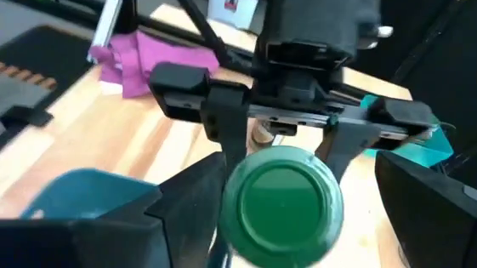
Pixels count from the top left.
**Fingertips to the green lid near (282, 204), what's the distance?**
That's about 2 cm.

